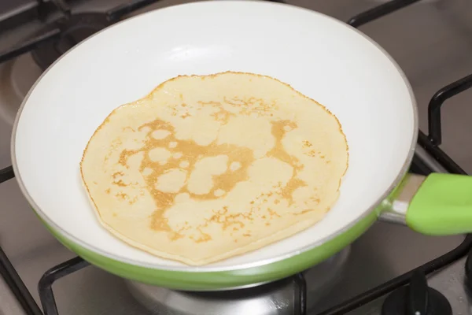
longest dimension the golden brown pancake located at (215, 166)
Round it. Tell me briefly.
Lengthwise, the golden brown pancake located at (215, 166) comes in at around 7 in.
